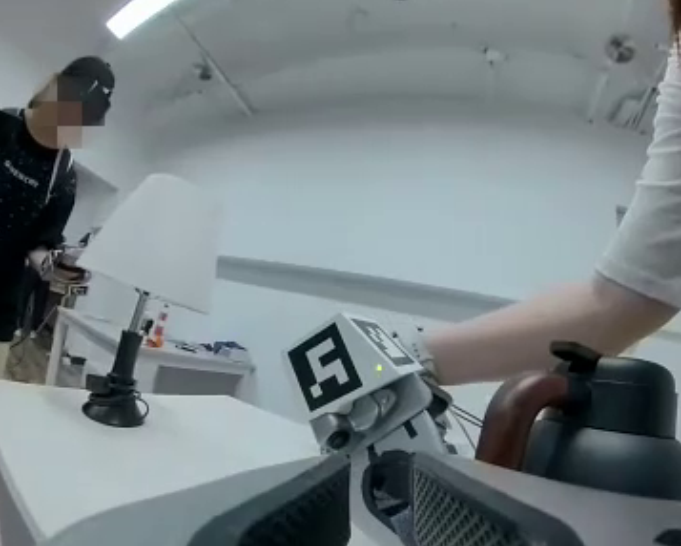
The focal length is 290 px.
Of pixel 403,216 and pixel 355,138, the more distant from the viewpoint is pixel 355,138.
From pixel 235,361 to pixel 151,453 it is 1.66 meters.
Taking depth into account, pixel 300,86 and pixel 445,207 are 1.83 meters apart.
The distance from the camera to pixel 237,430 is 0.49 meters.
